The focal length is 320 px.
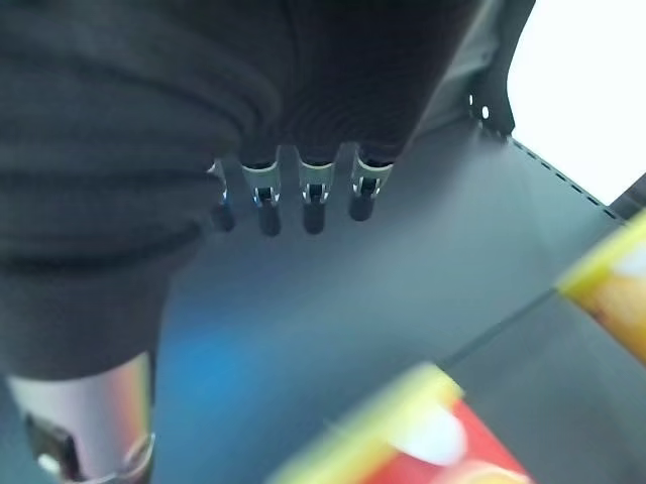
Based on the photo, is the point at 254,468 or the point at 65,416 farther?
the point at 254,468

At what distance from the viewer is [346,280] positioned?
1.106ft

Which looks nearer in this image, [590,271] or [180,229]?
[180,229]

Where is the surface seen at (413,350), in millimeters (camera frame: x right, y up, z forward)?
(99, -87, 300)

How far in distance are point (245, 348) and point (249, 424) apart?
6.6 cm

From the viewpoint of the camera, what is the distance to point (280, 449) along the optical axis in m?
0.272

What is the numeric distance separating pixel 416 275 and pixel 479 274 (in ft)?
0.209

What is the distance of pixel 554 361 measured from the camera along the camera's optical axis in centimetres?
28.4

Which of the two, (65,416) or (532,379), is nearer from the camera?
(65,416)

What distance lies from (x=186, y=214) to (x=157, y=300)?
0.78 inches

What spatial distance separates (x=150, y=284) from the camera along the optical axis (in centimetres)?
6.1

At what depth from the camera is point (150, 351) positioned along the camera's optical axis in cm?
6.9

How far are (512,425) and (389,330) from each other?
4.79 inches

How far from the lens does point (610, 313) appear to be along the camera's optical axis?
15.5cm

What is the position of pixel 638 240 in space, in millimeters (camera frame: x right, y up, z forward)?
(154, 8, 147)

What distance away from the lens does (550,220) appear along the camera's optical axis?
0.355 m

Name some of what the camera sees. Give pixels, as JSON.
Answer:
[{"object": "red can", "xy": [444, 448]}]

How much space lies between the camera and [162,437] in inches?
11.21
